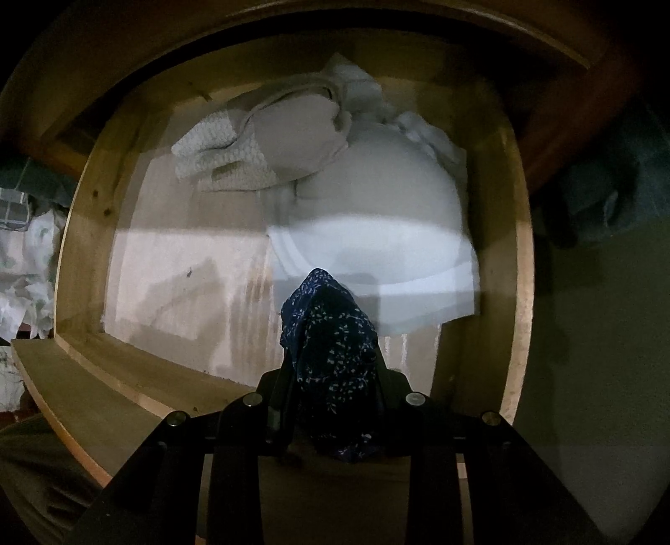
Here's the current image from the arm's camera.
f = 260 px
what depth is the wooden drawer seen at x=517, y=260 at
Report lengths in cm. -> 9.4
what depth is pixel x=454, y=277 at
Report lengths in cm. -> 13.0
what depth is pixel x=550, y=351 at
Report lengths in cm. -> 18.3
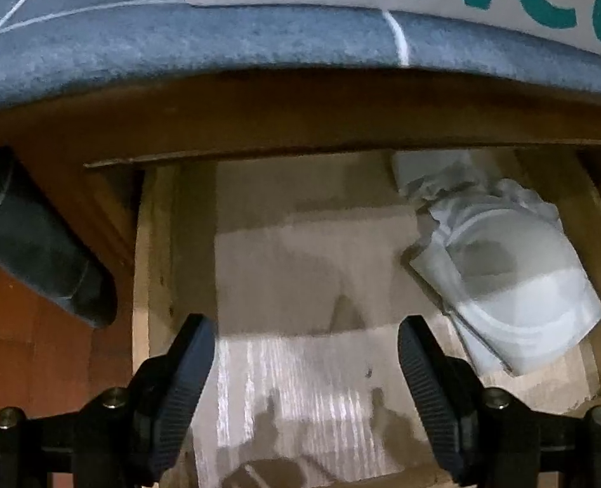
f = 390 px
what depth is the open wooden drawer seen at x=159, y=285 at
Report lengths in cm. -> 23.6
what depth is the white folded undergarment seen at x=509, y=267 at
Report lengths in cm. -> 27.4
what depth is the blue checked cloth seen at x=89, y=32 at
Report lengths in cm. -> 7.8
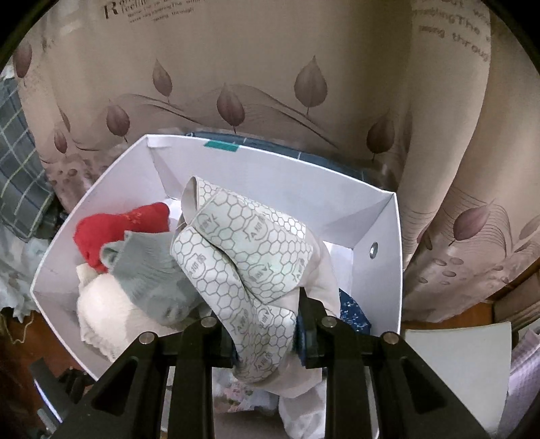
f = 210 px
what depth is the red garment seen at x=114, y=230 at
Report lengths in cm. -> 14.8
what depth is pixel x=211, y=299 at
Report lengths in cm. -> 7.3
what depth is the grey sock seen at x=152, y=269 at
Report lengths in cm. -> 12.7
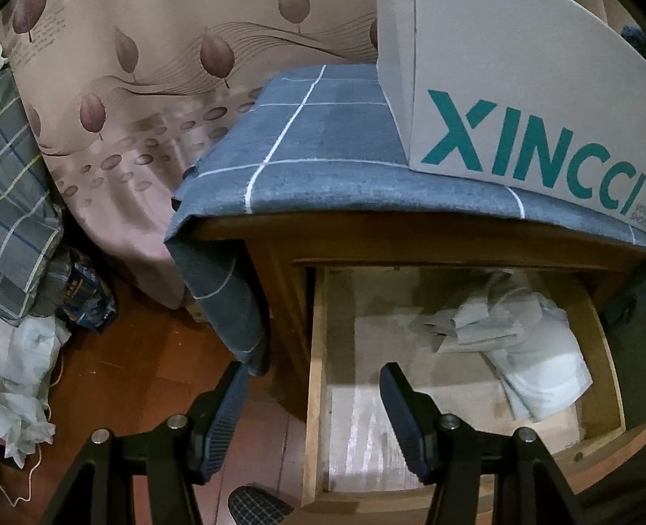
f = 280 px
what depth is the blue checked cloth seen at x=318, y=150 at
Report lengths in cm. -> 14.2
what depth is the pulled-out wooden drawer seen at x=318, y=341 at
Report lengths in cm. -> 23.7
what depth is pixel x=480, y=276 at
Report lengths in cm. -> 30.4
